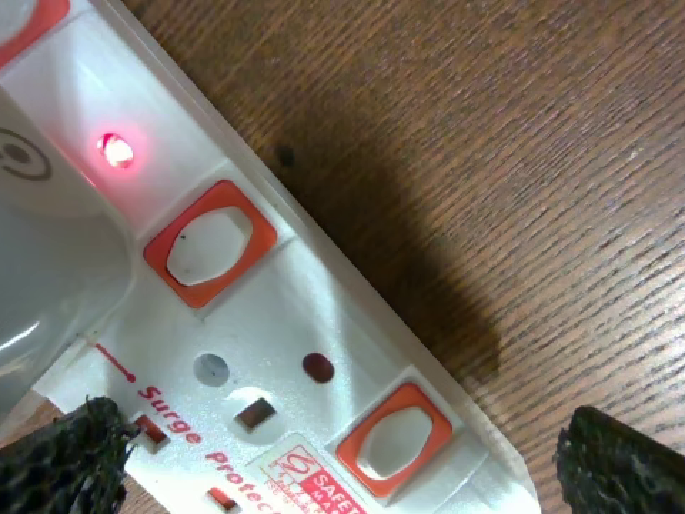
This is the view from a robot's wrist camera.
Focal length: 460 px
Operator: What depth would a depth sensor at the camera report for the surface at (485, 404) in centimetres?
Robot: 11.6 centimetres.
Operator: Along the viewing direction, how far away is the surface at (107, 237) in centimetres?
Robot: 6.8 centimetres.
Operator: Please compute the straight-line distance between the surface at (107, 237) and the surface at (430, 203). (in centimetres)
Robot: 6.5 centimetres.
Operator: Which of the surface at (545, 84) and the surface at (44, 410) is at the greater distance from the camera?
Robot: The surface at (44, 410).
